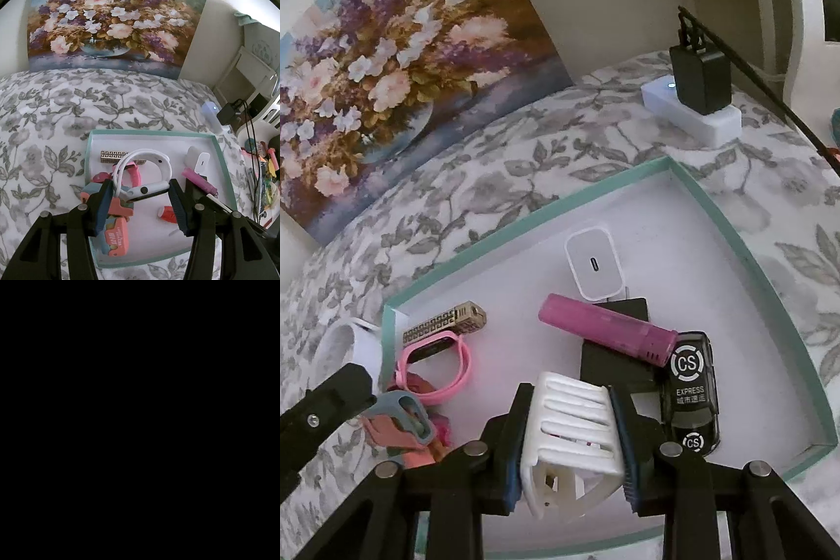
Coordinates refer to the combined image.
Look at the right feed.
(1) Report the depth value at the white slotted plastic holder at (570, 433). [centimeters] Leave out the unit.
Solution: 8.3
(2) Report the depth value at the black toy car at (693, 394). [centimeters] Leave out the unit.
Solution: 13.2
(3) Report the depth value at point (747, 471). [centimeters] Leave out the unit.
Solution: 5.6
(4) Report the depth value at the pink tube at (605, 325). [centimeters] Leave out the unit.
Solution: 15.6
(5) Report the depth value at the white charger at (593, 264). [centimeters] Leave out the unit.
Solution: 17.1
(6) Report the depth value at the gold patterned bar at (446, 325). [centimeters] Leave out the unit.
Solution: 22.5
